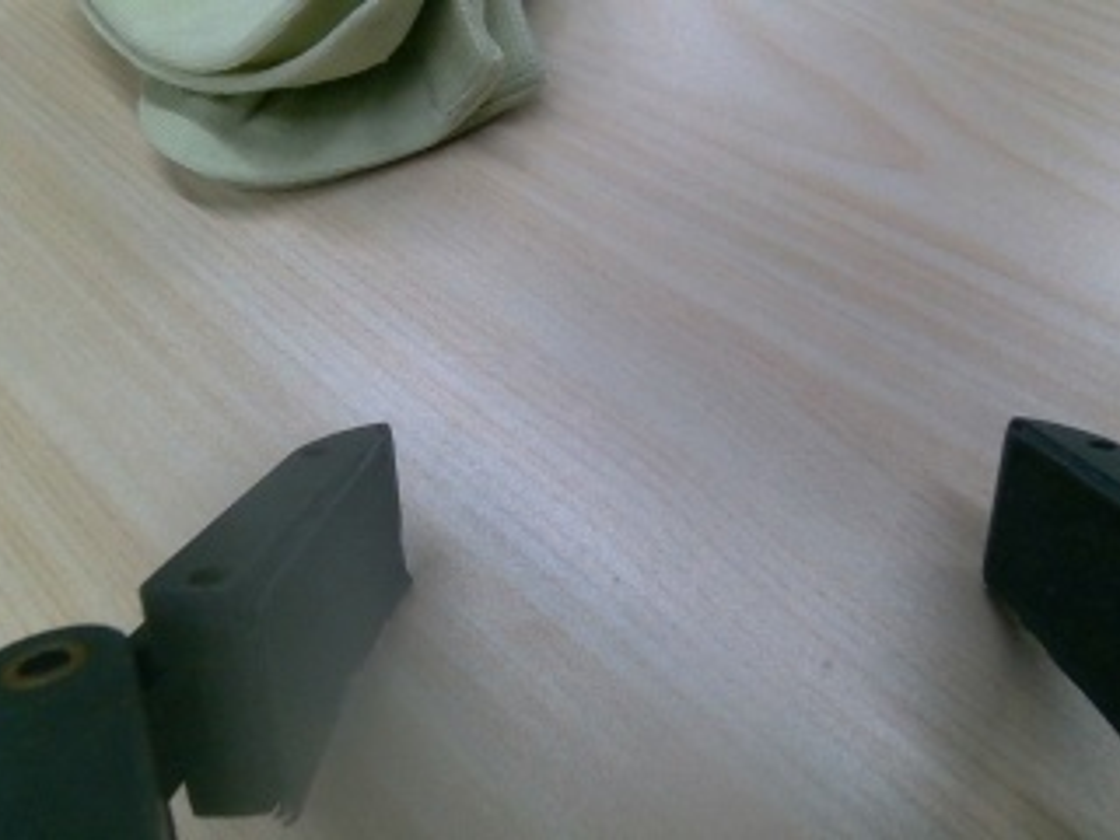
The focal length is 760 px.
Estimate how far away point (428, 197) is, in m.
0.135
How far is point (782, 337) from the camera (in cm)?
12.1
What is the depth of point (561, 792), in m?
0.090
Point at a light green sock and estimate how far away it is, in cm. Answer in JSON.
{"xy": [288, 138], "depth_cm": 13.4}
